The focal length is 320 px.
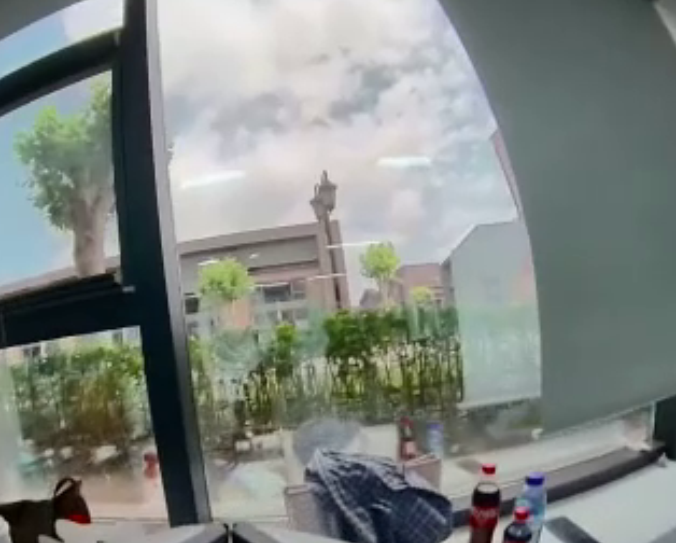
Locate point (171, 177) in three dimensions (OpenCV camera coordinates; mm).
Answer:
(-402, -259, 774)

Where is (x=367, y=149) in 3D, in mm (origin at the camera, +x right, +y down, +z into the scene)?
(79, -301, 855)

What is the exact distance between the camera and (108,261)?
2.441 ft

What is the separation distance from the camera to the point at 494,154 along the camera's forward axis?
88.1 centimetres

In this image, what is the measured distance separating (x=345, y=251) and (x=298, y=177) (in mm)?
212

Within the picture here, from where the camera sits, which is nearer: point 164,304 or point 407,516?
point 407,516

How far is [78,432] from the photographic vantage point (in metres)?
0.716

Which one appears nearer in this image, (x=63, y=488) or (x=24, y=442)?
(x=63, y=488)

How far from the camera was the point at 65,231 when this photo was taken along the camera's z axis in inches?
29.01

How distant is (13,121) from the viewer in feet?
2.499

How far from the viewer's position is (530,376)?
836 millimetres

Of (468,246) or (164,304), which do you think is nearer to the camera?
(164,304)

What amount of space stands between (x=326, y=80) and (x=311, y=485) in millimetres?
962

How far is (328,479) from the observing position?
0.543 m

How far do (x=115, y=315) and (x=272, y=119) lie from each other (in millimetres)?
627

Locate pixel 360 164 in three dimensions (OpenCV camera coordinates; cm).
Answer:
(6.1, -26.1, 84.9)

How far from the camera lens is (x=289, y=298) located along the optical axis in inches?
31.39

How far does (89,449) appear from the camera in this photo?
0.718 meters

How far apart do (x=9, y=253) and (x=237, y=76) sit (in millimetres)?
856

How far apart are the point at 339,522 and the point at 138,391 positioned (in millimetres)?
667

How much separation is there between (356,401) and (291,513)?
347mm
